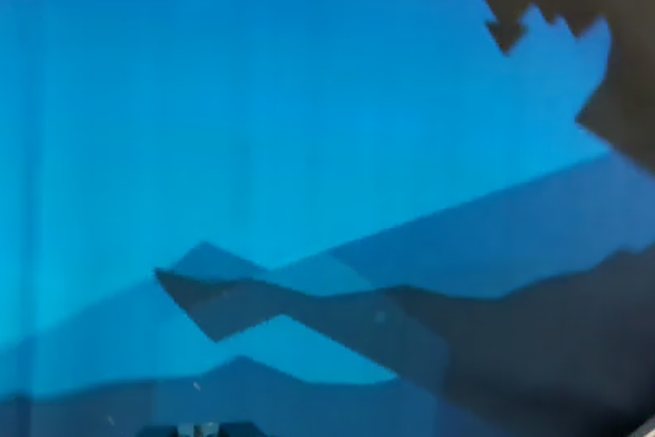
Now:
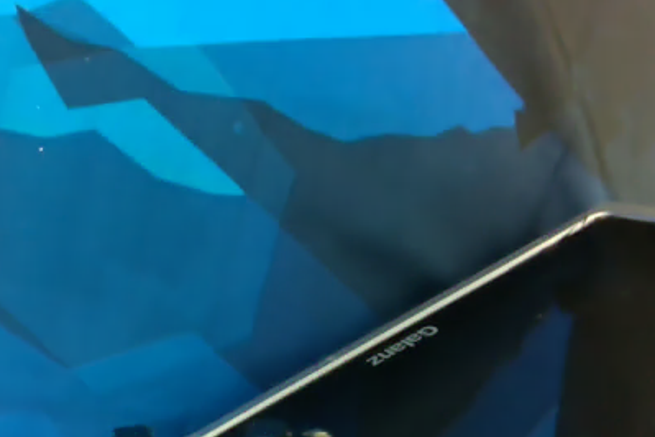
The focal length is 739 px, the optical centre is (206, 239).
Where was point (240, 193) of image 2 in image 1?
[393, 376]
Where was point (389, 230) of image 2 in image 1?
[560, 372]
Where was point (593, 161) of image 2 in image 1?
out of view
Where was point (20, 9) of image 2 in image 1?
[158, 270]
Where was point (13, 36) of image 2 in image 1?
[157, 296]
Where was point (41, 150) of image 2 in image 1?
[197, 385]
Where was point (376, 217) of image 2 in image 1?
[543, 363]
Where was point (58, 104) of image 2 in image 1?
[205, 341]
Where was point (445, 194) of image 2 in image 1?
[616, 321]
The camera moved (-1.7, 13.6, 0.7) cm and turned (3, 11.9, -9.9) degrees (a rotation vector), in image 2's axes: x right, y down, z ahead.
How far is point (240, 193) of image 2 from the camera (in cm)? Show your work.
Same point in image 1: (393, 376)
Lens distortion: small
Corrected for the turn = (393, 376) rotated by (-3, -11.9, 9.9) degrees = (209, 429)
Parallax in y = 429 − 193 = 236 px
Pixels from centre = 429 − 239 = 190 px
Depth = (focal length × move down − pixels from centre × move ahead) ÷ parallax = (739 × 13.6 − 190 × 0.7) ÷ 236 = (10050.4 − 133) ÷ 236 = 9917.4 ÷ 236 = 42.0 cm
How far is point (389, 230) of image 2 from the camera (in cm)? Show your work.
Same point in image 1: (560, 372)
Lens distortion: small
Corrected for the turn = (560, 372) rotated by (-3, -11.9, 9.9) degrees = (361, 445)
Parallax in y = 445 − 230 = 215 px
Pixels from centre = 445 − 239 = 206 px
Depth = (focal length × move down − pixels from centre × move ahead) ÷ parallax = (739 × 13.6 − 206 × 0.7) ÷ 215 = (10050.4 − 144.2) ÷ 215 = 9906.2 ÷ 215 = 46.1 cm
